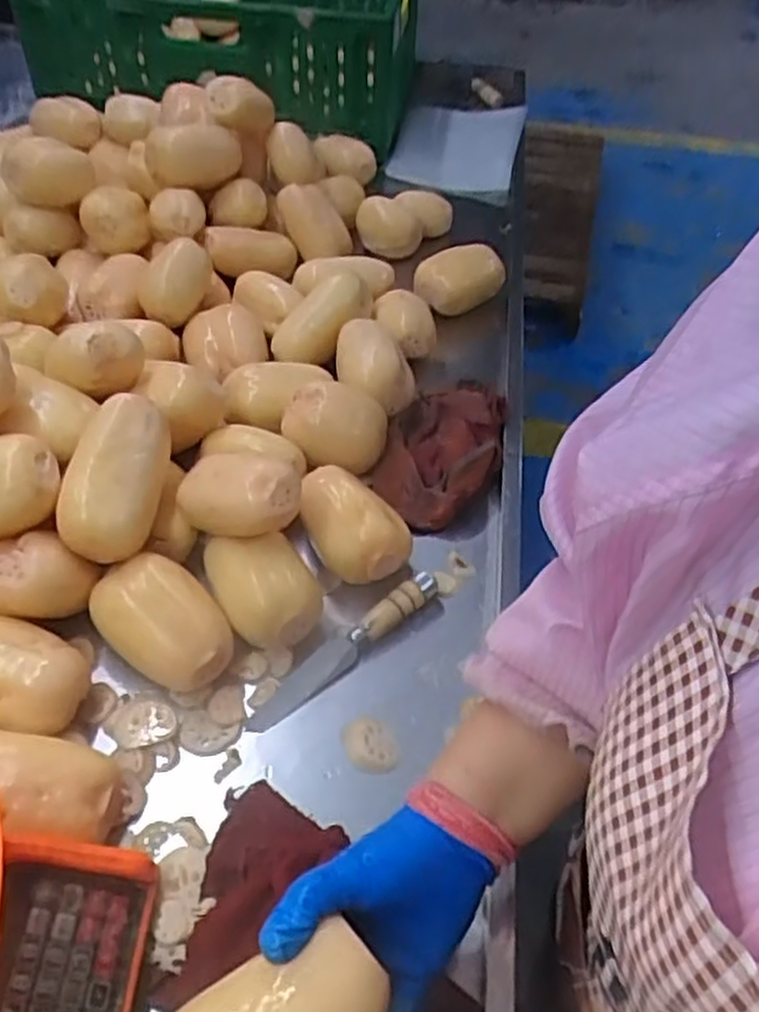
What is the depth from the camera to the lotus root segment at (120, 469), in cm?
67.5
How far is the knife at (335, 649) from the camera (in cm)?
69.3
